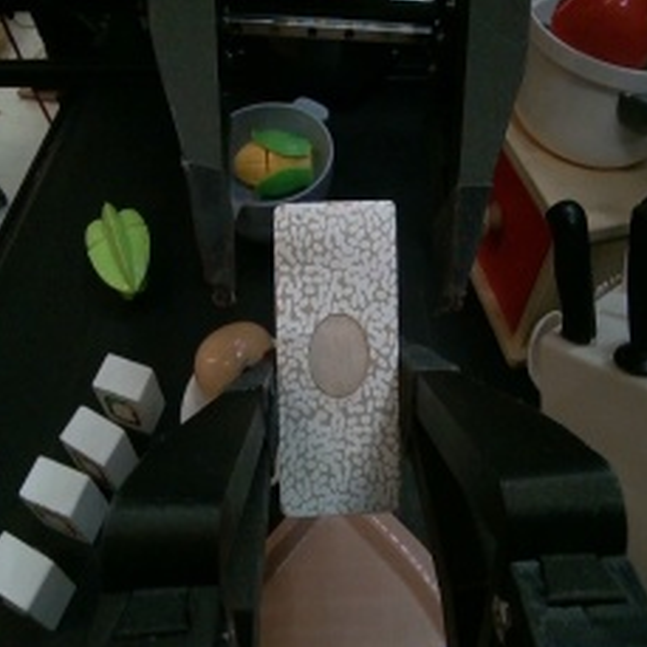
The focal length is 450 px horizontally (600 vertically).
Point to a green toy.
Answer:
[120,244]

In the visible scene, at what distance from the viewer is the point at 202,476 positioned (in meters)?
0.079

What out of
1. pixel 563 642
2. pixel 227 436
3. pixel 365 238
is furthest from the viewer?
pixel 365 238

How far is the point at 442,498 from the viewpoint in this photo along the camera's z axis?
113 mm

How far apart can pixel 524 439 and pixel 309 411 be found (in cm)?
6.1

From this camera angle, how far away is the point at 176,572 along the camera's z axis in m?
0.070

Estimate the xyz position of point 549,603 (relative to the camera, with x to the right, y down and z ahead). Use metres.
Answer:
(0.035, 0.032, 0.069)

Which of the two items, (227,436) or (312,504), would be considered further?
(312,504)

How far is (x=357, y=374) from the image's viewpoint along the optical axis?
128 millimetres

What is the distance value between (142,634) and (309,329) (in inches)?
2.92

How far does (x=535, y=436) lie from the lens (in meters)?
0.084

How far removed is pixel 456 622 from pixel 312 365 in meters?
0.060

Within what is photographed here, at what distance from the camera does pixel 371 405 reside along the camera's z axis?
12.9cm

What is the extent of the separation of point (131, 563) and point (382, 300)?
82 mm

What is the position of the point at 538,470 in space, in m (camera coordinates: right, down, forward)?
(0.036, 0.019, 0.075)

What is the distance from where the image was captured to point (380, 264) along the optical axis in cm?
12.8

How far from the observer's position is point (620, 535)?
7.3 cm

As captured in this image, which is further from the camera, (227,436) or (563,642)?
(227,436)

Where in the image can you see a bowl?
[281,153]
